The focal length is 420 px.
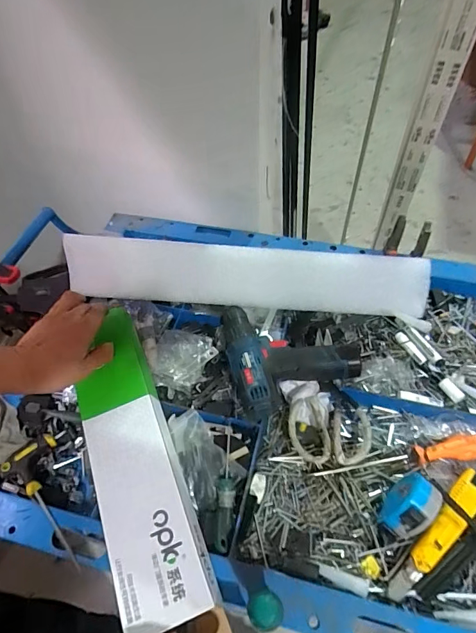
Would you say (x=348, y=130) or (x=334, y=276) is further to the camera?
(x=348, y=130)

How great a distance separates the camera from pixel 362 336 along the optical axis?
693mm

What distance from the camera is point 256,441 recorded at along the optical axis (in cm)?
57.1

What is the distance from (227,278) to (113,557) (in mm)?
390

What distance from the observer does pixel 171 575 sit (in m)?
0.439

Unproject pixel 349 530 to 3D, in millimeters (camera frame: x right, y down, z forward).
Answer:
(140, 268, 523)

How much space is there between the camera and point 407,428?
59.3 centimetres

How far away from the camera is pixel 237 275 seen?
64.0 centimetres

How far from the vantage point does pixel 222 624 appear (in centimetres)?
45.2

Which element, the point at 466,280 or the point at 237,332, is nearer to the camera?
the point at 237,332

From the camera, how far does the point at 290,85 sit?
3.316 ft

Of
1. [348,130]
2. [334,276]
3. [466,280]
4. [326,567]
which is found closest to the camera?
[326,567]

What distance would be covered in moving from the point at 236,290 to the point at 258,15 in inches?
14.66

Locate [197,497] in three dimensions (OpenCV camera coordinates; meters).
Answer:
(-0.051, 0.231, 0.533)

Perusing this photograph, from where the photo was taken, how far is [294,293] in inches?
25.94

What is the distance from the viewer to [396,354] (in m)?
0.663

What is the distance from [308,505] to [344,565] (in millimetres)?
76

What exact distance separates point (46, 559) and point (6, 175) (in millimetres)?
1031

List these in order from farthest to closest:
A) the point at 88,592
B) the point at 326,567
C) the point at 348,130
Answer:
the point at 348,130 > the point at 88,592 > the point at 326,567

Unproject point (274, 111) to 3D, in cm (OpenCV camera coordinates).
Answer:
(6.3, -35.4, 72.7)

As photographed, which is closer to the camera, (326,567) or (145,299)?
(326,567)

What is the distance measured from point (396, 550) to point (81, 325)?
471mm

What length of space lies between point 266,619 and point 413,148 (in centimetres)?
88.0
